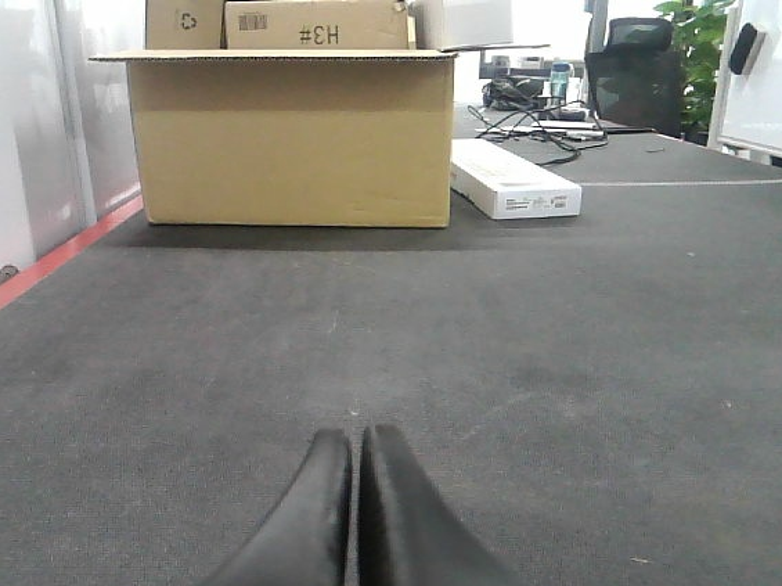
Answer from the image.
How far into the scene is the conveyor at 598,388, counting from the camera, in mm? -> 530
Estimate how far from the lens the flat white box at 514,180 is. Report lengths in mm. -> 1105
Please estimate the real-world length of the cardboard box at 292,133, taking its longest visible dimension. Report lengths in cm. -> 41.7
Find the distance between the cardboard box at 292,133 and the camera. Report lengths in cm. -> 96.7
